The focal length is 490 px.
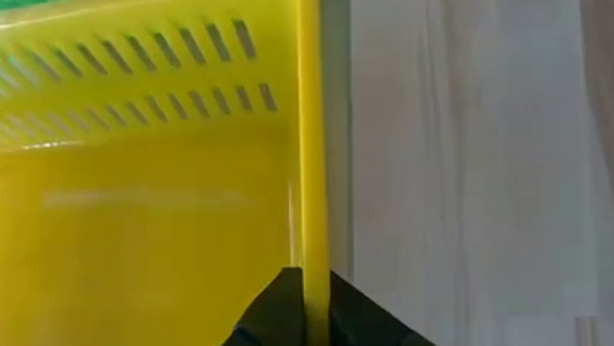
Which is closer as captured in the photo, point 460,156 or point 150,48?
point 150,48

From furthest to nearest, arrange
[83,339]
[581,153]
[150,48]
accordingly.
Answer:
[581,153], [83,339], [150,48]

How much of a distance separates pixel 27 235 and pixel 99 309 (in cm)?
4.1

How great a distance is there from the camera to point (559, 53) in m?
0.287

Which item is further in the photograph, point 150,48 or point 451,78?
point 451,78

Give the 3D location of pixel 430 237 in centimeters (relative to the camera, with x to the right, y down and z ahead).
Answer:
(7.0, 3.7, 28.2)

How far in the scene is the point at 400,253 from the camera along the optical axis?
0.284m

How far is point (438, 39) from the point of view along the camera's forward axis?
301 mm

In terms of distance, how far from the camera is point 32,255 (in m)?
0.161

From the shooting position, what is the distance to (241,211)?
0.487 ft

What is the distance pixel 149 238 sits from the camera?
0.153 metres

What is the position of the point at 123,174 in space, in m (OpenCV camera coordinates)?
(-0.063, 0.001, 0.161)

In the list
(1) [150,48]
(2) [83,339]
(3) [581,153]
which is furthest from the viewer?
(3) [581,153]

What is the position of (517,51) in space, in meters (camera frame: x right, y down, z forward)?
(0.119, -0.069, 0.291)

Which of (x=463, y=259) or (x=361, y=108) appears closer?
(x=463, y=259)

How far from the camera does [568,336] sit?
0.261 m

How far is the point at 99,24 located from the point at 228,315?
8.7 cm

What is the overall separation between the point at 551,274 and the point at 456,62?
5.17 inches

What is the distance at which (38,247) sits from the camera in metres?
0.161

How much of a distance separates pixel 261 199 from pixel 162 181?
35 mm

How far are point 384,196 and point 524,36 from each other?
0.397ft

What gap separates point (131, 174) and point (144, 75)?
3.8 cm

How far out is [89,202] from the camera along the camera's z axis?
0.530 ft
